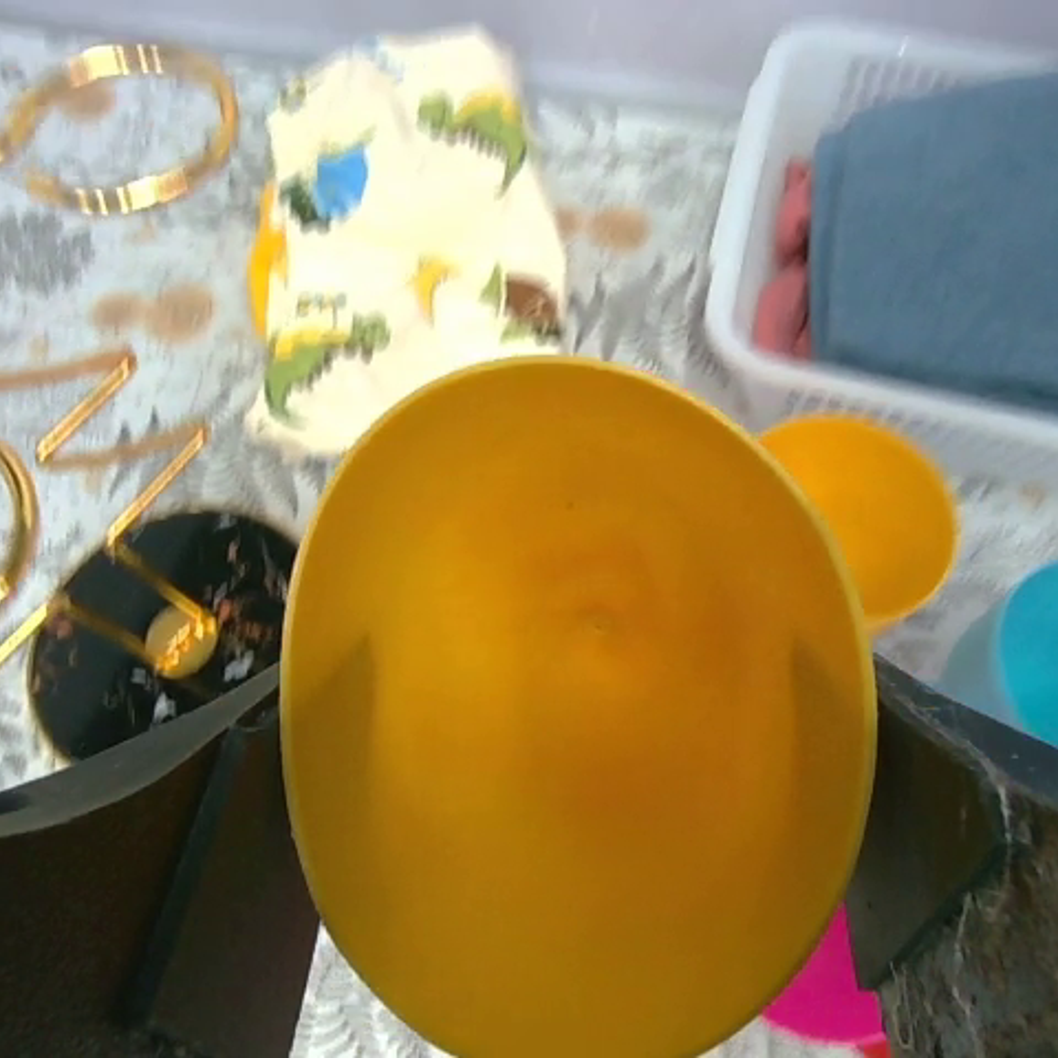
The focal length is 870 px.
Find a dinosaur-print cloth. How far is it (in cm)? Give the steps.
Position in the image: (408, 263)
Endpoints: (256, 241), (560, 241)
Span in the image = 560 - 256 = 304 px
Actual span ≈ 18.5 cm
Distance = focal length * actual span / span in the image = 870 * 18.5 / 304 = 52.9 cm
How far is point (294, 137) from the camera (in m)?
0.542
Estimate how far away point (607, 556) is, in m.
0.148
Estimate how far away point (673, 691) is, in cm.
15.0
